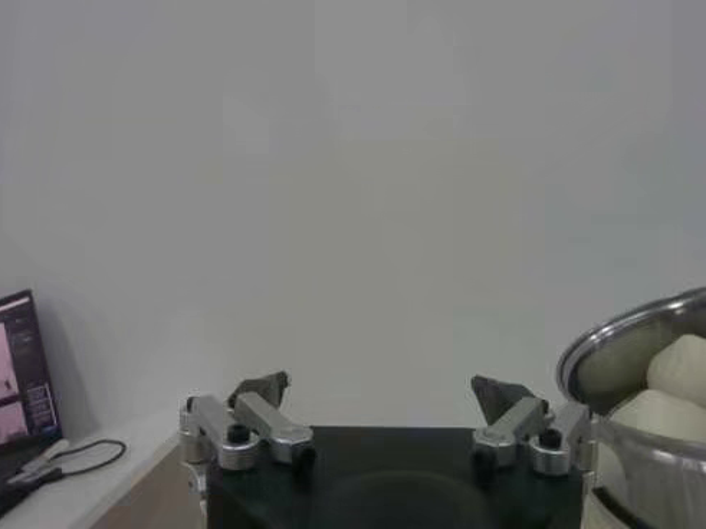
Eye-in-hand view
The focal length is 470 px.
Need depth of the spot at <564, 59> from the camera. A rough figure will do.
Answer:
606 mm.
In terms of distance to the camera, which is greater: the spot at <580, 245> or the spot at <680, 506>?
Answer:
The spot at <580, 245>.
Taking depth into account, what's the distance between the spot at <51, 176> and the spot at <580, 245>? A rough figure will do.
Answer:
815 mm.
is the spot at <51, 176> nearer to camera compared to the spot at <702, 385>
Answer:
No.
